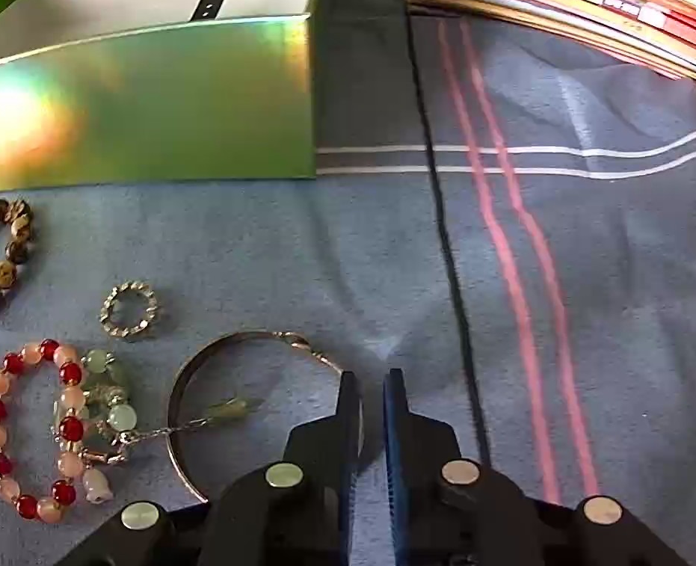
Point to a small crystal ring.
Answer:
(128, 311)

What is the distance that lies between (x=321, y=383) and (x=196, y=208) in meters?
0.088

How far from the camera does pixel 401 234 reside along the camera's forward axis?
0.557 ft

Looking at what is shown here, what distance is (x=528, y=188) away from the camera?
0.185 m

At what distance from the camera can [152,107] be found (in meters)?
0.149

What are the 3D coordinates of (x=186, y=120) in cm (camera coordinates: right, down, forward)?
(-6.0, -5.9, 15.5)

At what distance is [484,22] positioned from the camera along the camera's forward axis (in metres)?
0.247

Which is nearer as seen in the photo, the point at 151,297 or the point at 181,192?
the point at 151,297

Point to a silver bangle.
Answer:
(256, 339)

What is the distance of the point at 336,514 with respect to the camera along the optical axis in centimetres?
7.0

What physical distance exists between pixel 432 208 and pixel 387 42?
13.4cm

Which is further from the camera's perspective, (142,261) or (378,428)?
(142,261)

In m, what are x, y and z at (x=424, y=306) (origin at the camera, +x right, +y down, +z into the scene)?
(0.025, 0.008, 0.153)

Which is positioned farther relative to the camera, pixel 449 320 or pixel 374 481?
pixel 449 320

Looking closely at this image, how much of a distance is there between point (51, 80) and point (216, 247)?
92 millimetres

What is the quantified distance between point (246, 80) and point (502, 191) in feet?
0.367

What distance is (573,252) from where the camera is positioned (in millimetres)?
163

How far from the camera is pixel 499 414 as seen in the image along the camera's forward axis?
13.1 centimetres

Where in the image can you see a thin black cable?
(451, 268)

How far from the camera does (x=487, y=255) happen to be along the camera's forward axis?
0.537 ft
